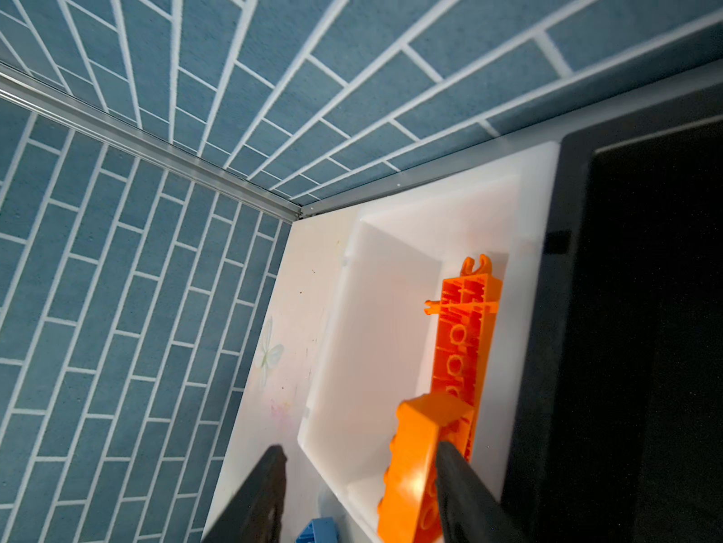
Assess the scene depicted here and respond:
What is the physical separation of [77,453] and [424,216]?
61.3 cm

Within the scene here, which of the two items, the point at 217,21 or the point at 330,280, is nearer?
the point at 217,21

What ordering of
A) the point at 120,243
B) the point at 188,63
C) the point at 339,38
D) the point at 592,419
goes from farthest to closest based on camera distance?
the point at 120,243
the point at 188,63
the point at 339,38
the point at 592,419

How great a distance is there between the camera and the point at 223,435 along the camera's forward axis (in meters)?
0.556

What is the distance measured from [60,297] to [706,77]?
2.210 ft

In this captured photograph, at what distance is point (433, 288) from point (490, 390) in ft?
0.411

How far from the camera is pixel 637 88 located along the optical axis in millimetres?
180

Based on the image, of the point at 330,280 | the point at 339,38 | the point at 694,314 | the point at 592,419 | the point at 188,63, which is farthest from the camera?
the point at 330,280

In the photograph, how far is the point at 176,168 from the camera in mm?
487

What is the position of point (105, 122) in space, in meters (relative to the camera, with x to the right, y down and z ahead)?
(-0.372, -0.201, 0.437)

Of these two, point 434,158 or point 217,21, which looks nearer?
point 217,21

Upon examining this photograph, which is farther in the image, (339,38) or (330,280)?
(330,280)

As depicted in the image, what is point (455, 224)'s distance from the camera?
0.535 feet

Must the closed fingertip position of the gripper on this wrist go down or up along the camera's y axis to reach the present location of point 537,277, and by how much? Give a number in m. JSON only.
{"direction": "up", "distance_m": 0.052}

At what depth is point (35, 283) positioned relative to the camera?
41.4 cm

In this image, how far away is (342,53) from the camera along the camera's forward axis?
0.217 m

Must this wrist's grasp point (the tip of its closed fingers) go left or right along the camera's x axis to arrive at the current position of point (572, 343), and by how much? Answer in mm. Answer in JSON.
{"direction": "right", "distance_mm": 60}

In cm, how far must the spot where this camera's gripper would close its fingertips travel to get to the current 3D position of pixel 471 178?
10.8

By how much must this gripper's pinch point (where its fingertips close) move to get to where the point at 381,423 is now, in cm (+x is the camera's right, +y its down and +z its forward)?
(1.5, 3.8, 10.2)

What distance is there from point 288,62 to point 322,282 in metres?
0.221

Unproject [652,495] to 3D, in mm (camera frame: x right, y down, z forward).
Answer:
(106, 76, 112)

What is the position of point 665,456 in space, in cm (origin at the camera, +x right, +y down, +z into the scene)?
(11.1, 6.3, 11.3)

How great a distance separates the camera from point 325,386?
178 millimetres

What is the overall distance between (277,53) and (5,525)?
67.6cm

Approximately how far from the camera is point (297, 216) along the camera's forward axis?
59.3cm

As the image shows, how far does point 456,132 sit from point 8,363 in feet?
2.051

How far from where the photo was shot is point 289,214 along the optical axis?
0.584 metres
